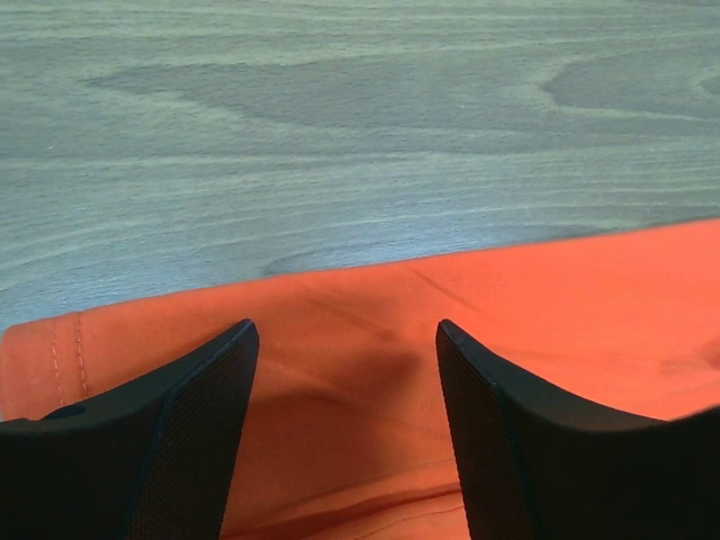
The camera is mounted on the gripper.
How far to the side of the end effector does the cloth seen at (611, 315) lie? Around 11.8 cm right.
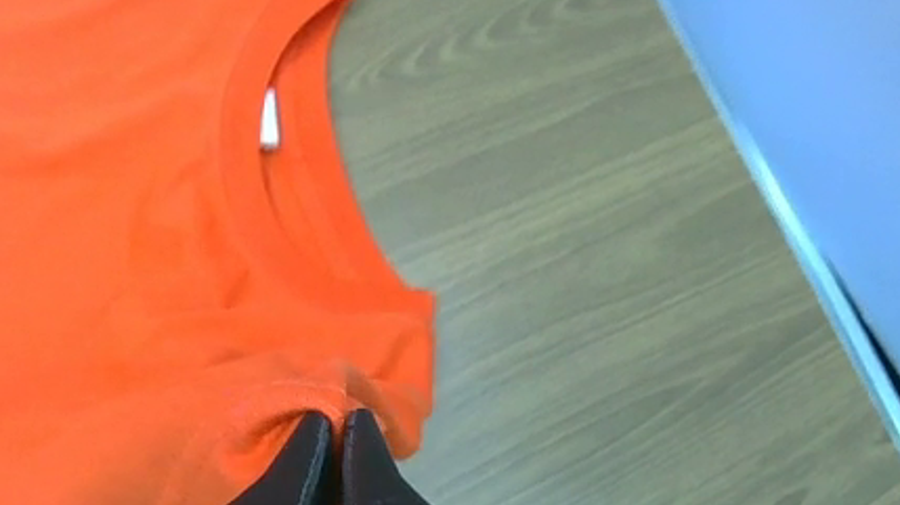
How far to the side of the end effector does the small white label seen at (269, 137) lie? Around 4.2 cm left.
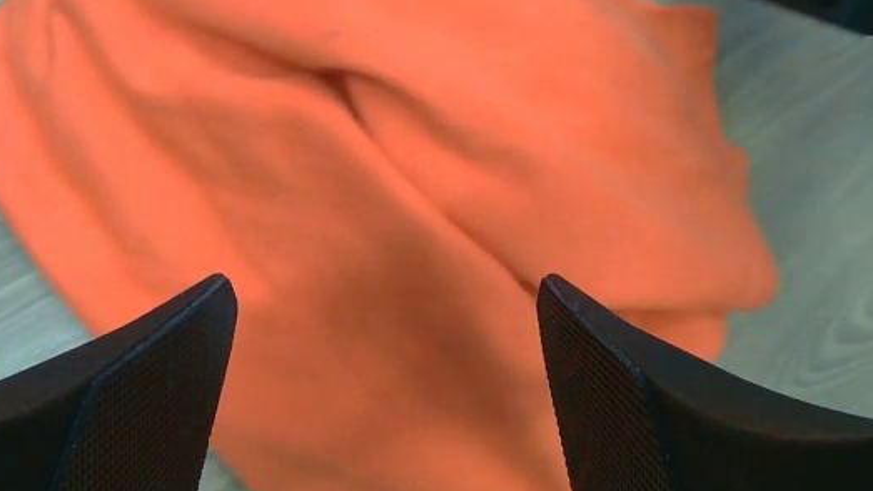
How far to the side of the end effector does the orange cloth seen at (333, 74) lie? Around 1.6 cm left.
